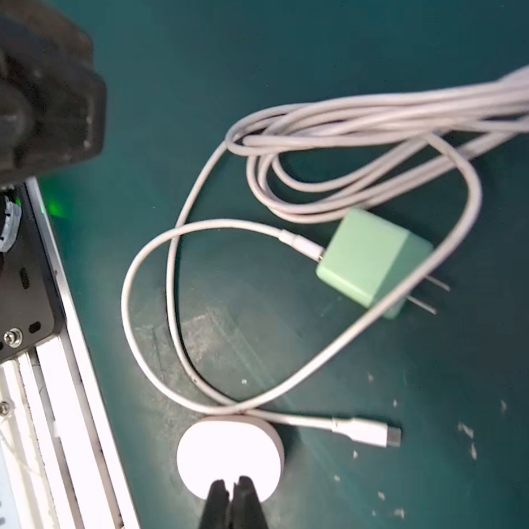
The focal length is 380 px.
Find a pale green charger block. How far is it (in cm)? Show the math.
Pixel: (372, 255)
Opposite edges: (332, 237), (403, 278)
Span in pixels = √((403 − 332)² + (278 − 237)²) = 82 px
Real span ≈ 4.1 cm
Depth = focal length × real span ÷ span in pixels = 380 × 4.1 ÷ 82 = 19.0 cm
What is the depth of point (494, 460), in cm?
19.6
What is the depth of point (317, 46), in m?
0.240
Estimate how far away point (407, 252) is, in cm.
19.2
